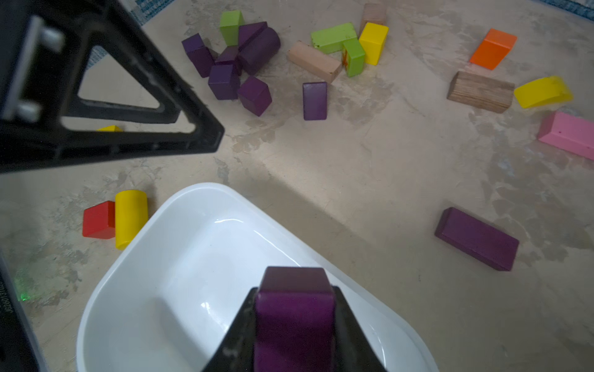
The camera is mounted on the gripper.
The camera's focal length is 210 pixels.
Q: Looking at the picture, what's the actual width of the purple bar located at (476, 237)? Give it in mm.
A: 32 mm
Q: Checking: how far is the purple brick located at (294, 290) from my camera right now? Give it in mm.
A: 79 mm
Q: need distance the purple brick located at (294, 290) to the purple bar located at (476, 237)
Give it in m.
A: 0.203 m
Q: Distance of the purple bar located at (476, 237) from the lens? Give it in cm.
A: 19.2 cm
